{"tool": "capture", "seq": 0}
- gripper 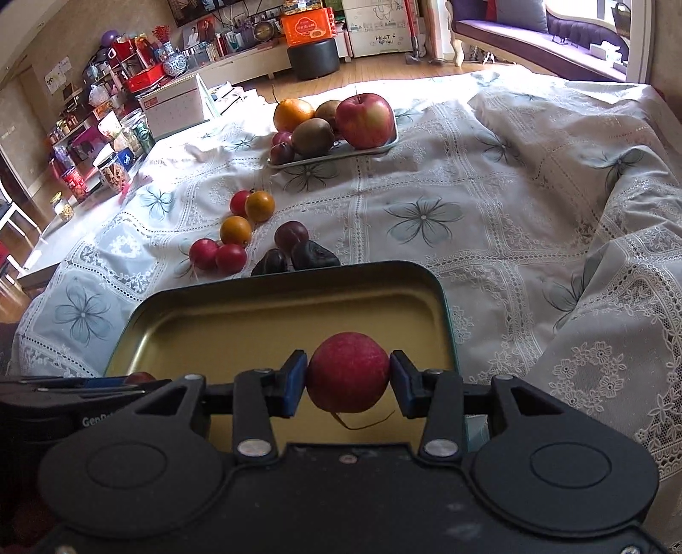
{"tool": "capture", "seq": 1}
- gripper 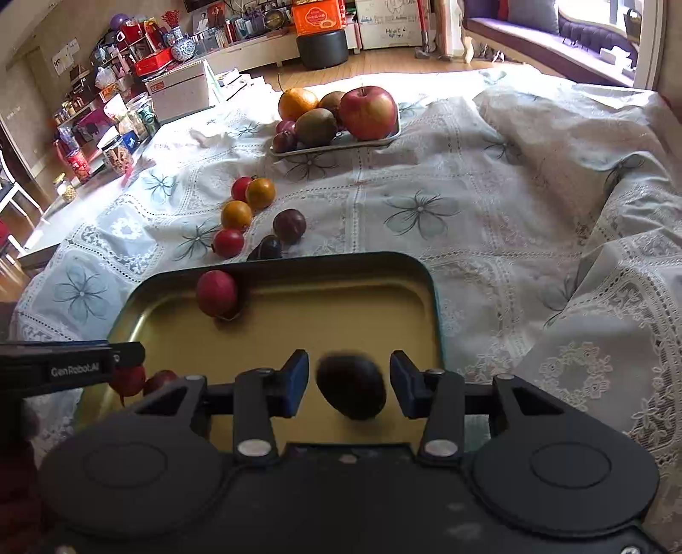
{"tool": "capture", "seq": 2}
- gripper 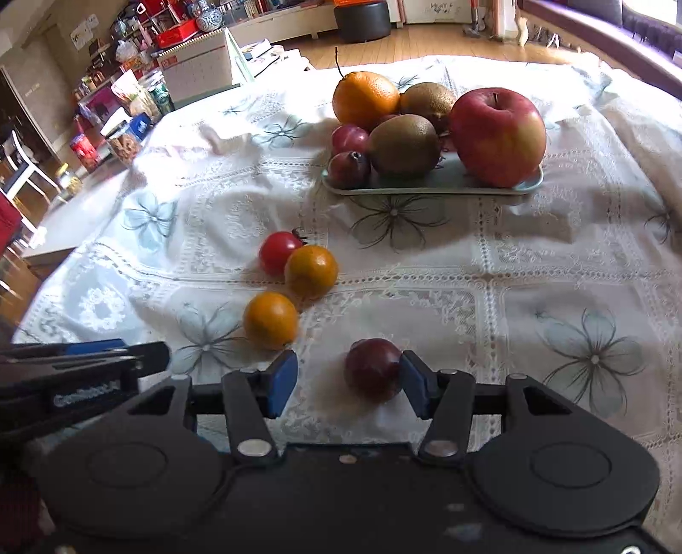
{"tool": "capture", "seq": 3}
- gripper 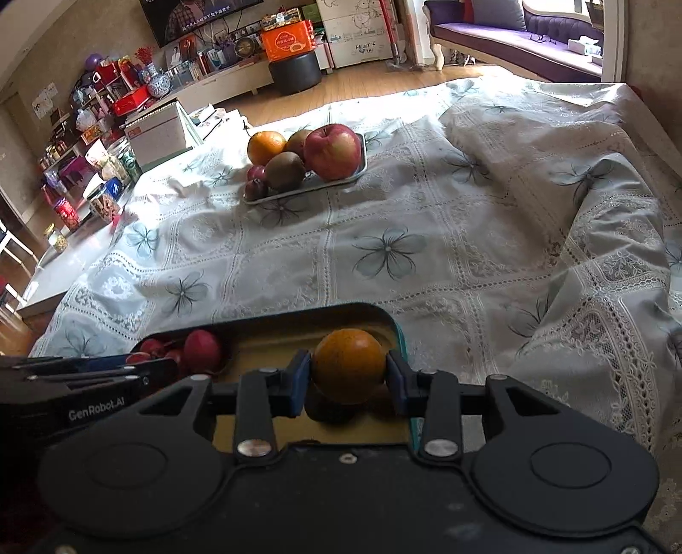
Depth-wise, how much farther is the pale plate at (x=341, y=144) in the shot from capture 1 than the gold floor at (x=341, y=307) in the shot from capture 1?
Approx. 5.6 inches
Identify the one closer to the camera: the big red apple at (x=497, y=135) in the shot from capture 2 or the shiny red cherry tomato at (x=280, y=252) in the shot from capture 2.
The big red apple
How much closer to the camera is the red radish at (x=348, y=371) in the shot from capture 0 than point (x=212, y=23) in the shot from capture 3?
82.0 inches
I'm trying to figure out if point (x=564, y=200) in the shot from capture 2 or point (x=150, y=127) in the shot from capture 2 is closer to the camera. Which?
Point (x=564, y=200) in the shot from capture 2
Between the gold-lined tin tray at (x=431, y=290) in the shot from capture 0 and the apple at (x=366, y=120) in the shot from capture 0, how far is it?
Approx. 9.1 inches
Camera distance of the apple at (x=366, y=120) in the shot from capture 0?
Approx. 13.8 inches
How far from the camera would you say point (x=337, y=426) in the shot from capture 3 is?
Approx. 9.2 inches
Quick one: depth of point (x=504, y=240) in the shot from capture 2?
Approx. 8.7 inches
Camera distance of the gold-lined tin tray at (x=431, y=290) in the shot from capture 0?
Approx. 9.6 inches
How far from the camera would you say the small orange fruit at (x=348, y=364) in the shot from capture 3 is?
Approx. 4.8 inches
